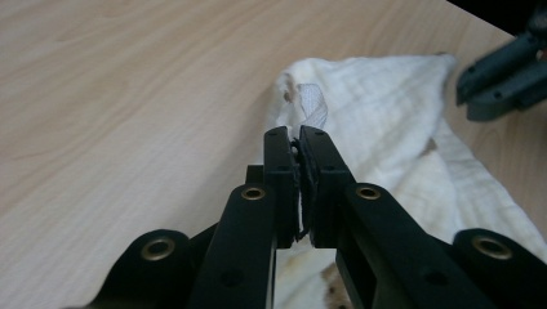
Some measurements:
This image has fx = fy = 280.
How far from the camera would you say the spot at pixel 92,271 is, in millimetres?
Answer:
It's about 136mm away.
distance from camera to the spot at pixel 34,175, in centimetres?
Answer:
Depth: 15.2cm.
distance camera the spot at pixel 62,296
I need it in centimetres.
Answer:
Roughly 12.9cm from the viewpoint.
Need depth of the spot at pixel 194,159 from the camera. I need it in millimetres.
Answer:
Somewhere near 171mm.
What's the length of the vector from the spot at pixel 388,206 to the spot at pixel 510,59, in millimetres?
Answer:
Best guess: 135mm.
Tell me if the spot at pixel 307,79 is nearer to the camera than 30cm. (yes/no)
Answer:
Yes.
